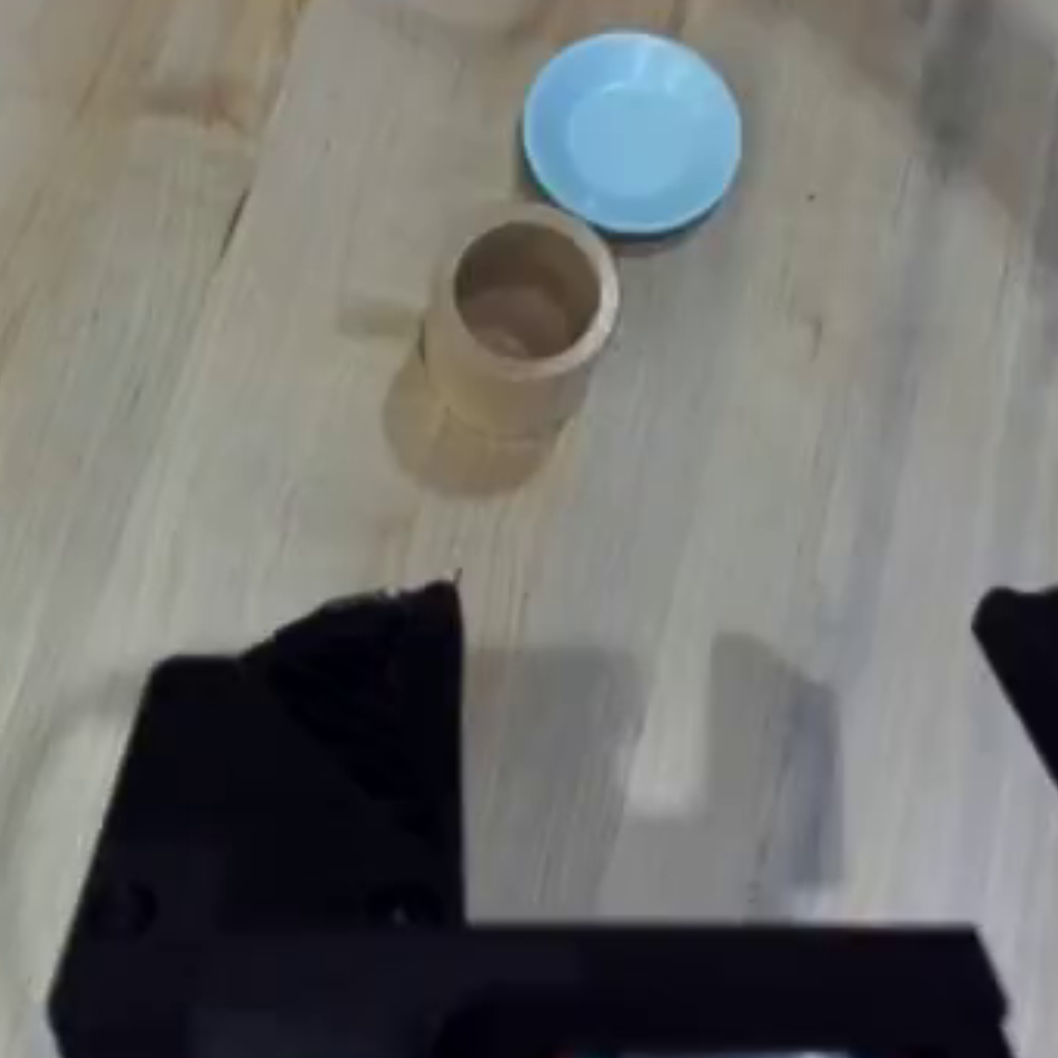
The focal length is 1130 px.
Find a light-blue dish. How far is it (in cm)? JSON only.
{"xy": [631, 113], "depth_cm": 41.1}
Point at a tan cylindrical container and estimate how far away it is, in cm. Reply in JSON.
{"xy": [525, 286], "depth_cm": 37.6}
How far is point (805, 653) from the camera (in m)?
0.379
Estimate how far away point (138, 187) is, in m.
0.399
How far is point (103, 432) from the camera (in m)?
0.380
